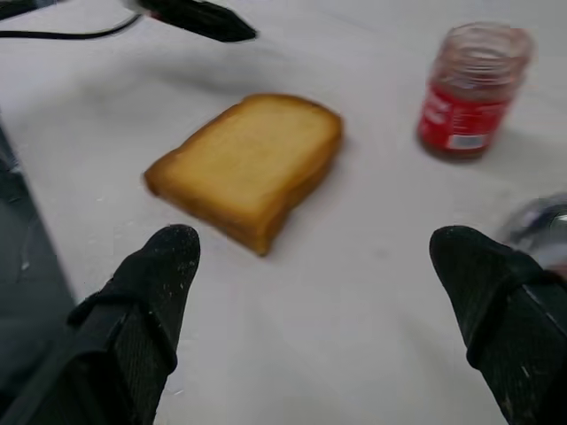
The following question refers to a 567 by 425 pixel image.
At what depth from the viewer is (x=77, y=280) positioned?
232mm

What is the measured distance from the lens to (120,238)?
0.248m

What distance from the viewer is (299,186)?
0.798ft

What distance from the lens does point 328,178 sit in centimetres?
26.5

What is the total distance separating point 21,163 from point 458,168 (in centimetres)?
37.6

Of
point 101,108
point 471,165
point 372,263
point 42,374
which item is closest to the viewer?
point 42,374

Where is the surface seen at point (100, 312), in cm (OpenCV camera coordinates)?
(-3.3, 1.8, 6.3)

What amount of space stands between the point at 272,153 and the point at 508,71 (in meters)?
0.163

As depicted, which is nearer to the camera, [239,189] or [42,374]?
[42,374]

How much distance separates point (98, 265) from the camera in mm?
237

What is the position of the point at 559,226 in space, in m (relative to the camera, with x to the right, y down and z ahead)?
(0.172, 0.008, 0.211)

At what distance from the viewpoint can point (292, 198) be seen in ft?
0.797

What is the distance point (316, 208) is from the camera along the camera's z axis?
247mm

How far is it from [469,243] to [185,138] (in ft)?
0.886

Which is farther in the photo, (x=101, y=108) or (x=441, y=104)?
(x=101, y=108)

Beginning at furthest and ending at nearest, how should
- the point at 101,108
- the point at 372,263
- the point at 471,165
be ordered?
the point at 101,108 > the point at 471,165 > the point at 372,263

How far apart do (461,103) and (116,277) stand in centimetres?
23.9

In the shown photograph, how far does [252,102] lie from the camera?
29.7 centimetres

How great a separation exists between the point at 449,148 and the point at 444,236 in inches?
7.42

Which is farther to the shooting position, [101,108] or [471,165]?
[101,108]

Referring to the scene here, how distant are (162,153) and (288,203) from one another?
0.130 meters

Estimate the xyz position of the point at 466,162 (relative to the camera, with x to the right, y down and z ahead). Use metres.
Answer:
(0.142, -0.038, 0.262)

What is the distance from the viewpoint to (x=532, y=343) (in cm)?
6.3
